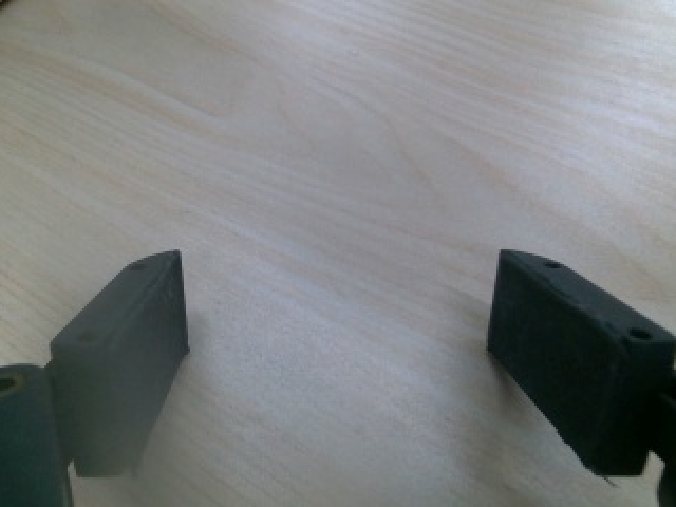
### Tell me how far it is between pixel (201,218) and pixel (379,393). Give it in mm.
65mm

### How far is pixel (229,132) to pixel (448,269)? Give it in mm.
77mm

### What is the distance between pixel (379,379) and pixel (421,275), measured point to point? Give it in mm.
30mm

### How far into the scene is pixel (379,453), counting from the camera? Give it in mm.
99mm

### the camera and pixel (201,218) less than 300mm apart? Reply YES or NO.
YES

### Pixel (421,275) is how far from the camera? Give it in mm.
121mm

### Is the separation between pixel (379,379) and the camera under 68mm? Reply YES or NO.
NO

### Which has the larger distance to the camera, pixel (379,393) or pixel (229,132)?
pixel (229,132)

